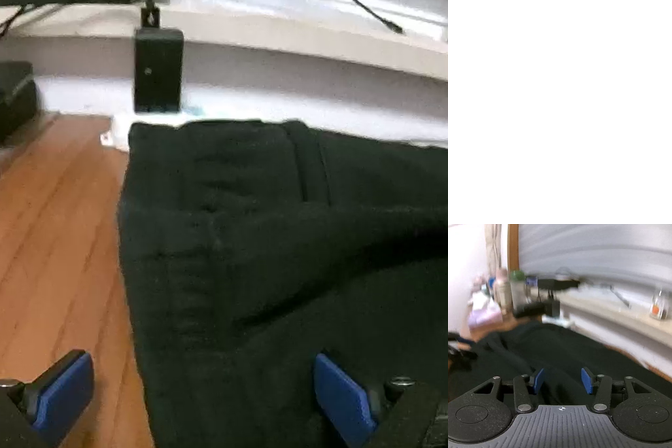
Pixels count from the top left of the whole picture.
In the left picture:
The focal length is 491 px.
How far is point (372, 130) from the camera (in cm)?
47.3
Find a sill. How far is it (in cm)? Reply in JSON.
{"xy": [326, 49], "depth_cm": 39.5}
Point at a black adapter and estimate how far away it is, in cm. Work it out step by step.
Location: (159, 69)
Edges: (133, 70), (182, 70)
Size in the image = 182 − 133 = 49 px
Actual size ≈ 3.9 cm
Depth = focal length × actual size ÷ size in the image = 491 × 3.9 ÷ 49 = 39.1 cm
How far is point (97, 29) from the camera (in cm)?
38.8
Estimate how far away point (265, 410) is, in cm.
14.2
